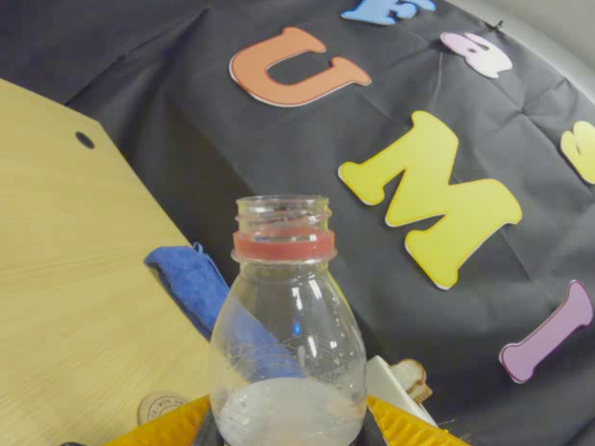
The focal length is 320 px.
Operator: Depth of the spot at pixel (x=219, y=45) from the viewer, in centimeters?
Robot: Roughly 71.9 centimeters.
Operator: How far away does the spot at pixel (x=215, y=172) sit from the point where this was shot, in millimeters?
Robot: Roughly 648 millimeters.
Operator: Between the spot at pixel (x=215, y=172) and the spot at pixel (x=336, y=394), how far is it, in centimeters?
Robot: Roughly 62.2 centimeters.
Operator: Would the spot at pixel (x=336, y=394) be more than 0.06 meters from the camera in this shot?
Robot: Yes.
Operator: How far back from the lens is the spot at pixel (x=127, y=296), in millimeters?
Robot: Roughly 326 millimeters.
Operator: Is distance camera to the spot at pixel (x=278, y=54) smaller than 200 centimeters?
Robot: Yes.
